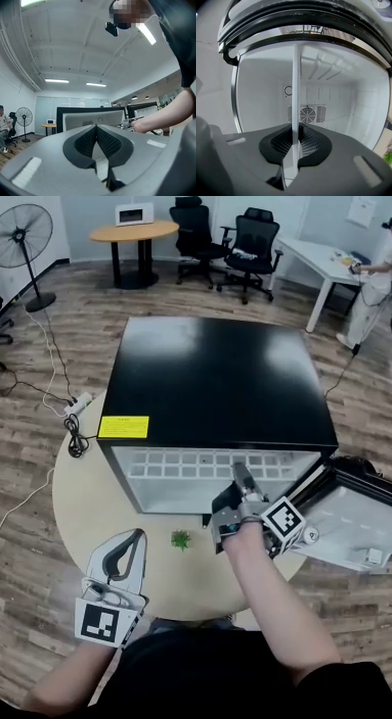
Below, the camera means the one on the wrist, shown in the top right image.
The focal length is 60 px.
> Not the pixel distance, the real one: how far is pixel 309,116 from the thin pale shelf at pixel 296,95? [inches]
8.9
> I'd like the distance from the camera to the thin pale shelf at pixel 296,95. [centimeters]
9.0
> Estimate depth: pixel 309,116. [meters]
0.279
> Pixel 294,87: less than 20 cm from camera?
Yes.
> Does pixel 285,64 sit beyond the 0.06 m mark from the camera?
Yes.
